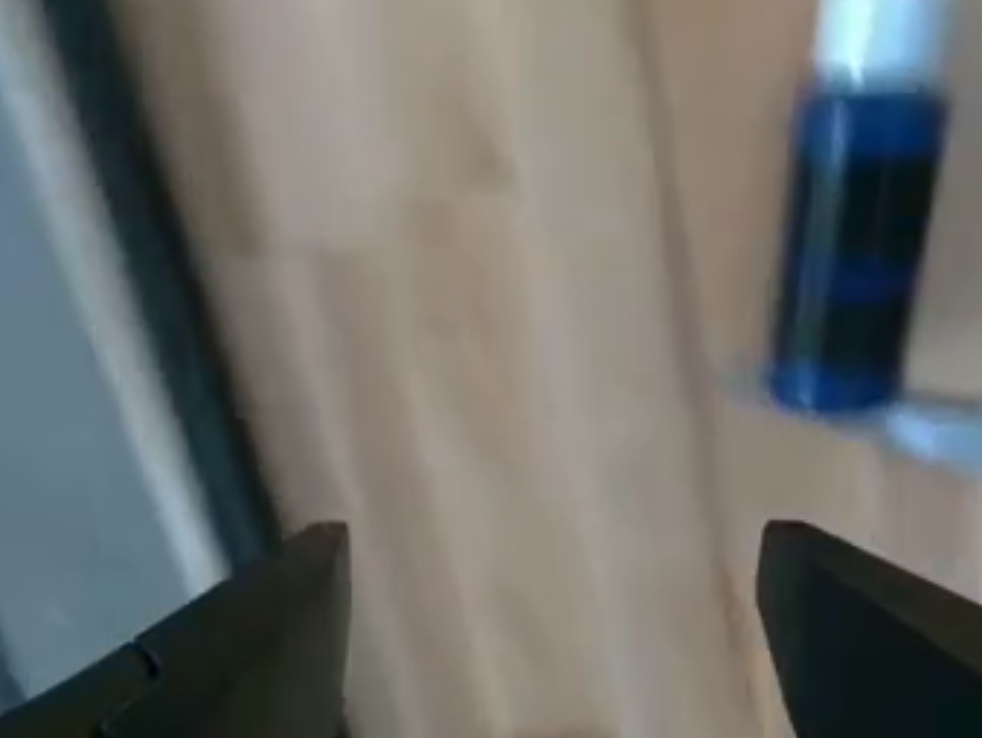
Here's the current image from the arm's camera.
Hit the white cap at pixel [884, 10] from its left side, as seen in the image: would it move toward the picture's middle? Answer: no
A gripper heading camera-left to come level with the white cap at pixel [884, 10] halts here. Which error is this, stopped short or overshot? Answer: overshot
